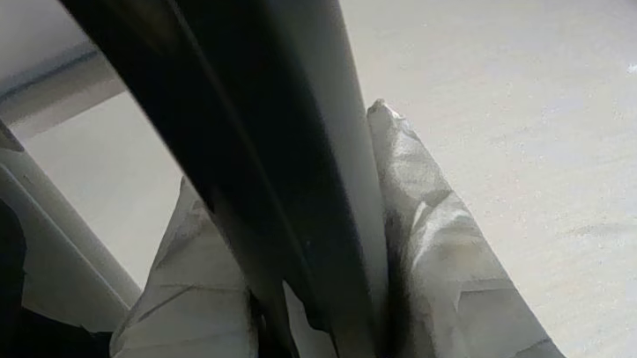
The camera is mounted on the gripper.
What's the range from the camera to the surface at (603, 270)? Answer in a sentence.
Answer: The camera sees the surface at (603, 270) at a depth of 43.0 centimetres.
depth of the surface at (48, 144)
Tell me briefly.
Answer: The depth at the surface at (48, 144) is 47.9 centimetres.
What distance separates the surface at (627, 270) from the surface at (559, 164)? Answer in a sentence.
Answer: The actual distance between the surface at (627, 270) and the surface at (559, 164) is close to 10.0 centimetres.
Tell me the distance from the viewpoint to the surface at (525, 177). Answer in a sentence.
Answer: The surface at (525, 177) has a depth from the camera of 48.0 centimetres.
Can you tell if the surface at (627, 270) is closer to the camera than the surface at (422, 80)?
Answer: yep
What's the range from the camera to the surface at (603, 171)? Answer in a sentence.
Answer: The distance from the camera to the surface at (603, 171) is 48.7 centimetres.
